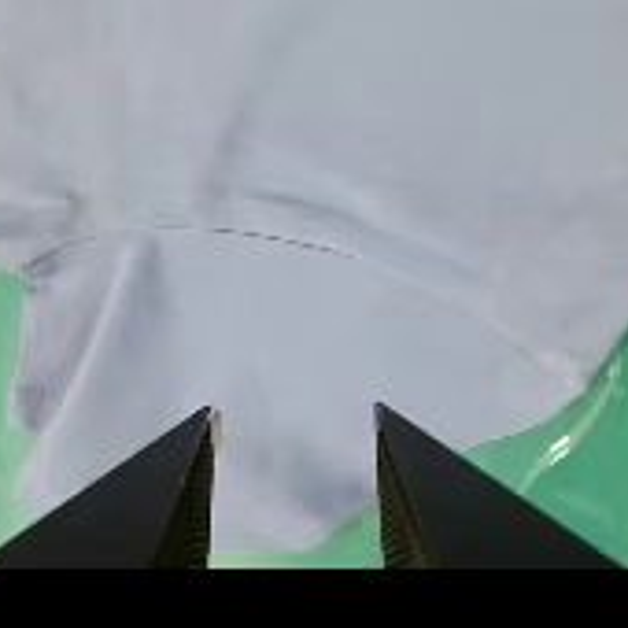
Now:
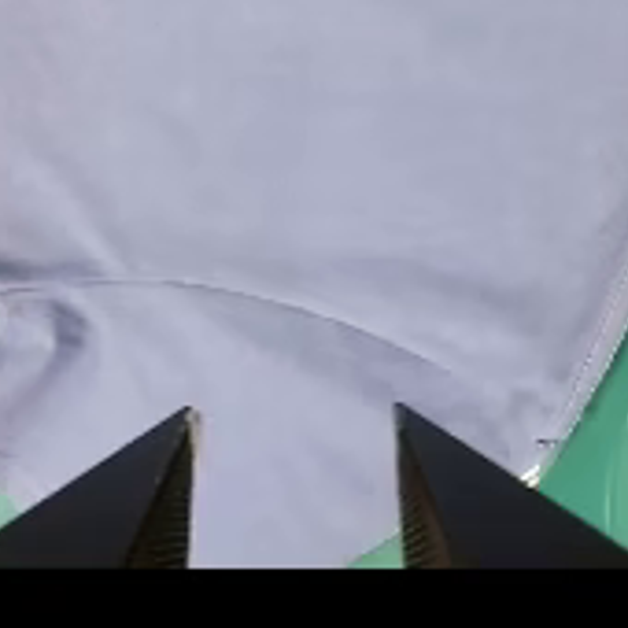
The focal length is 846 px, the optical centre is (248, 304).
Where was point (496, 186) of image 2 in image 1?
[556, 199]
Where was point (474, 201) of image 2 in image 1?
[532, 212]
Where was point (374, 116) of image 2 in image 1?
[436, 121]
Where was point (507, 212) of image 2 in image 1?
[565, 225]
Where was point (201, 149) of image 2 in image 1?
[257, 143]
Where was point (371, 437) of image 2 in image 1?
hidden
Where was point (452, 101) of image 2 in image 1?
[517, 111]
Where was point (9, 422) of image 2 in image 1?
[50, 399]
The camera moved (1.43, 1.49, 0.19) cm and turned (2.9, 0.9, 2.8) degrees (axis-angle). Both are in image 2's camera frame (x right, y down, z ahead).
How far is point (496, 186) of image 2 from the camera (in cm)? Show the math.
Match in image 1: (556, 199)
Lens distortion: small
With the camera's turn undone = (556, 199) rotated by (-2.9, -0.9, -2.8) degrees = (535, 228)
Parallax in y = 228 - 186 = 42 px
Pixels from centre = 228 - 304 = -76 px
Depth = (focal length * move down - pixels from centre * move ahead) / parallax = (846 * 1.49 - (-76) * 0.19) / 42 = (1260.54 - (-14.44)) / 42 = 1274.98 / 42 = 30.4 cm
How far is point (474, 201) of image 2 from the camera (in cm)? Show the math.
Match in image 1: (532, 212)
Lens distortion: small
With the camera's turn undone = (532, 212) rotated by (-2.9, -0.9, -2.8) degrees = (512, 242)
Parallax in y = 242 - 201 = 41 px
Pixels from centre = 242 - 304 = -62 px
Depth = (focal length * move down - pixels from centre * move ahead) / parallax = (846 * 1.49 - (-62) * 0.19) / 41 = (1260.54 - (-11.78)) / 41 = 1272.32 / 41 = 31.0 cm
